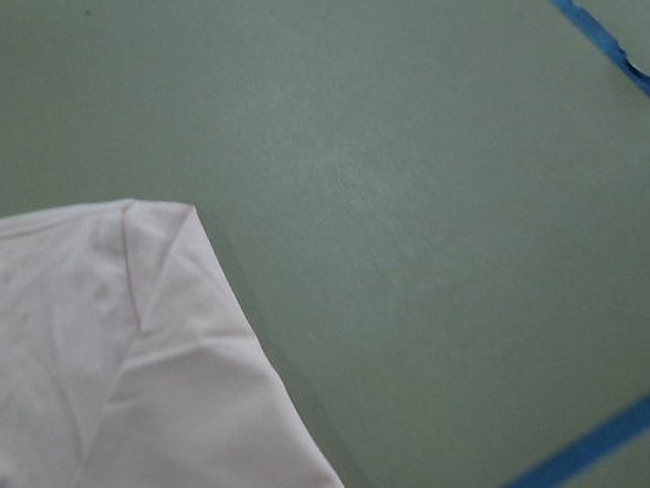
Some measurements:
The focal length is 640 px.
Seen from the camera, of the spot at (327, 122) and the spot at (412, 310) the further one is the spot at (327, 122).
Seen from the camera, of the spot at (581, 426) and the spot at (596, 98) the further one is the spot at (596, 98).
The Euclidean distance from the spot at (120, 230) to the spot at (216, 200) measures 46 mm.
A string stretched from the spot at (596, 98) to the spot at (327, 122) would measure 127 mm.
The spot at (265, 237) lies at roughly 287 mm from the camera.
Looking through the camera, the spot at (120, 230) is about 297 mm away.
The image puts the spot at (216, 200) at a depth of 299 mm.
